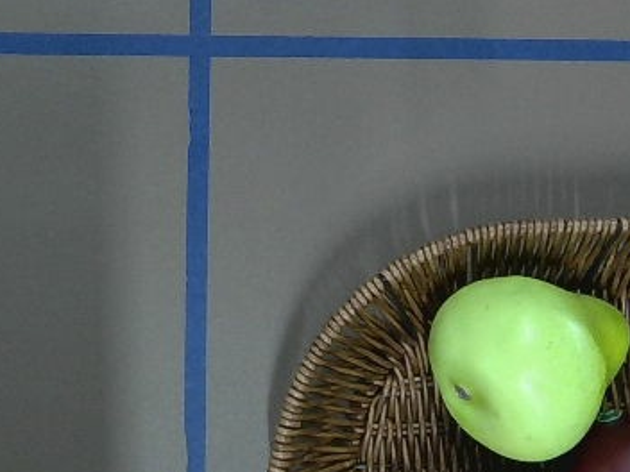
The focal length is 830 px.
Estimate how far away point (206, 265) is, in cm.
38.7
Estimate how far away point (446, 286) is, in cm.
36.5
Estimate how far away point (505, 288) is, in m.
0.334
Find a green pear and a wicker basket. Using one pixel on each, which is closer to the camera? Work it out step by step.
Green pear: pixel (527, 353), depth ≈ 32.0 cm
Wicker basket: pixel (367, 447), depth ≈ 37.7 cm
Comparison: 32.0 < 37.7
Closer to the camera: green pear
